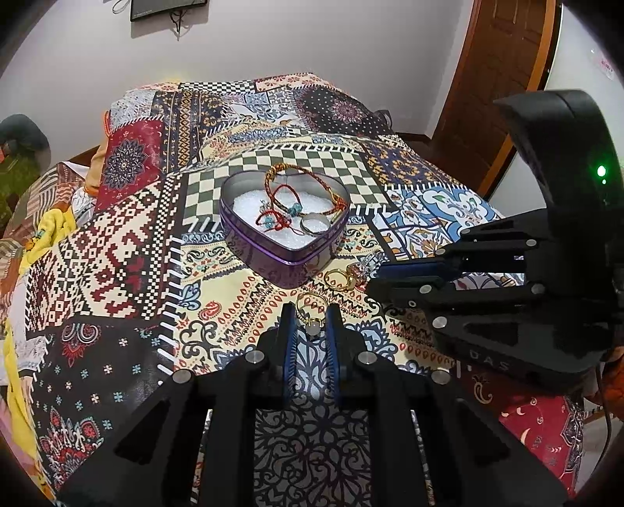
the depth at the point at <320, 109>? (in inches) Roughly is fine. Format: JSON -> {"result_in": 23}
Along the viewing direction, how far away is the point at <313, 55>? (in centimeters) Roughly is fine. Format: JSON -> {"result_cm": 108}
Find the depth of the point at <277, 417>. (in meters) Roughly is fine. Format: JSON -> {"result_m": 0.10}
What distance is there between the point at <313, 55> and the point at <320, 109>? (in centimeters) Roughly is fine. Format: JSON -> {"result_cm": 93}
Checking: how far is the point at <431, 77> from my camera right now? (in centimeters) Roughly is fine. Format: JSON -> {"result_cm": 141}
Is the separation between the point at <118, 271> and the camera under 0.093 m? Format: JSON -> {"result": false}
